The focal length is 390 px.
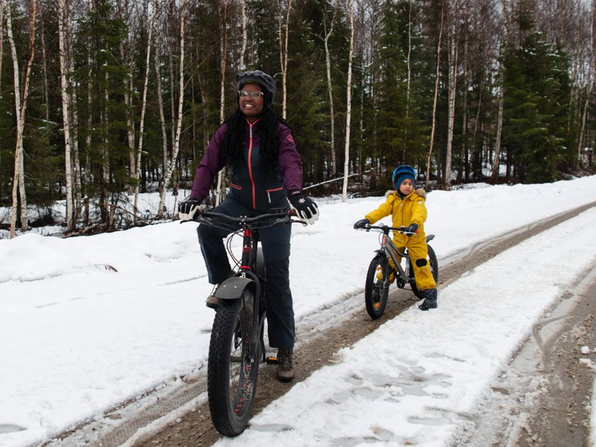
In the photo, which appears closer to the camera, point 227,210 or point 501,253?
point 227,210

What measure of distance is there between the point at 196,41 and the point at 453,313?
56.5 feet

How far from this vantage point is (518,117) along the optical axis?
2443 cm

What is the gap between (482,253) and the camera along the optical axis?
7.25 m

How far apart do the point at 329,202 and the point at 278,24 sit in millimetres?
9508

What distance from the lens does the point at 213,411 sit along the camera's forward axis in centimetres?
213

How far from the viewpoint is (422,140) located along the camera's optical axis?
2097cm

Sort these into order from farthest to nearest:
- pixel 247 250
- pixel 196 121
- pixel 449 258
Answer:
pixel 196 121
pixel 449 258
pixel 247 250

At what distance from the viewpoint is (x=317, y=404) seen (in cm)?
268

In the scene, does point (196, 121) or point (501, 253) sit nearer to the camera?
point (501, 253)

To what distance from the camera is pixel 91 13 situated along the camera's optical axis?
14.2 metres

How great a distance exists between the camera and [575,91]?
31616mm

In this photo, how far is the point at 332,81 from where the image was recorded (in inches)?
939

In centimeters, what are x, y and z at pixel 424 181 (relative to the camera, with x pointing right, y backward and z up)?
(1033, -3188, 343)

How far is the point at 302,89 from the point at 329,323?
1701 cm

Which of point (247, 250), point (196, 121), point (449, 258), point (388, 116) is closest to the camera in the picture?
point (247, 250)

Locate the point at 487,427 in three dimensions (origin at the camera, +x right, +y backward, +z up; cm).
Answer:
(117, -242, -126)

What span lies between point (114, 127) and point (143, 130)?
271 inches

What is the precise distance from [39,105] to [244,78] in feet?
59.3

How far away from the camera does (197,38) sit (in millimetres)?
17376

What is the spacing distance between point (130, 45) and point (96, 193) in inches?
348

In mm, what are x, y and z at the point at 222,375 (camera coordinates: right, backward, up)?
(-400, -2076, -807)
